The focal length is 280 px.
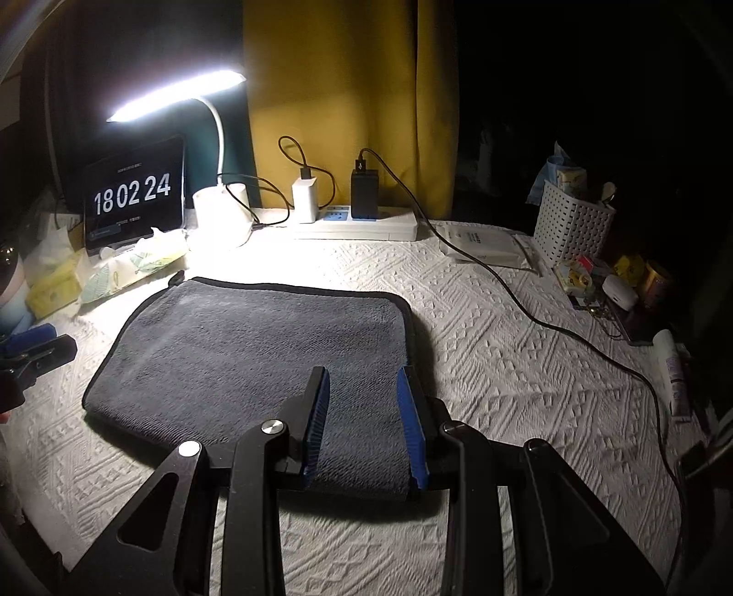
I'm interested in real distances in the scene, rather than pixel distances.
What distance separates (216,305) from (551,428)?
331 mm

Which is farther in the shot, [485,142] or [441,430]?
[485,142]

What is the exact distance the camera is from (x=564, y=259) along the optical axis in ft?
1.10

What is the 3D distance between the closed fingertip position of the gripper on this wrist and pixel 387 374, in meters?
0.08

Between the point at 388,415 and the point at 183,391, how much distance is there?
0.16 metres

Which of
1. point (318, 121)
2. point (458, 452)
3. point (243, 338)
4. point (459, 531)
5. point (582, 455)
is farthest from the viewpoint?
point (318, 121)

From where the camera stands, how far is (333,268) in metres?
0.34

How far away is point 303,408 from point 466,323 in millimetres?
219

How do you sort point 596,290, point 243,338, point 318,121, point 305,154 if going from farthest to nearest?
point 305,154, point 318,121, point 596,290, point 243,338

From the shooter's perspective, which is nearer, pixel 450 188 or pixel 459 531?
pixel 459 531

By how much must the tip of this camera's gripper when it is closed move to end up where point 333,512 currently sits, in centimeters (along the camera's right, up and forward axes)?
(-1.9, -9.4, 0.9)

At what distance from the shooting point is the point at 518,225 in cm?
43.7

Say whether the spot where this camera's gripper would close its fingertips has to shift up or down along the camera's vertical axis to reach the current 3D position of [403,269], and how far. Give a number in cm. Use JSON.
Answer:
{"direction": "up", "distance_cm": 7.4}

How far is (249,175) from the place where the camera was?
0.42 metres

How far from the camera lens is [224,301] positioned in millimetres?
270

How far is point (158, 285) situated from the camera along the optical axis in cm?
30.2

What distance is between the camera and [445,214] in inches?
17.72

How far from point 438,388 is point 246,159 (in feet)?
1.47

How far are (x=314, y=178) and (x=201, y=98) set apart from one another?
200mm

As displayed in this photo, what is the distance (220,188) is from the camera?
0.38m

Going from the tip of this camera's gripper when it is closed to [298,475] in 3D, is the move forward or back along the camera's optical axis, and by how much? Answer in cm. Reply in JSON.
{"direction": "back", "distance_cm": 6.6}

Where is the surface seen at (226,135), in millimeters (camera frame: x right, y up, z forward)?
(-231, 279, 376)

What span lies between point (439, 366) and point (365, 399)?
7.5cm

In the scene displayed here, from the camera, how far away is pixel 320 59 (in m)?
0.28

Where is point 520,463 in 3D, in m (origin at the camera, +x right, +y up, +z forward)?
(0.045, -0.046, 0.061)

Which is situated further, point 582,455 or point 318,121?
point 318,121

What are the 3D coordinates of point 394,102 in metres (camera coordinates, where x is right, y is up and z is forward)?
(0.043, 0.272, 0.318)
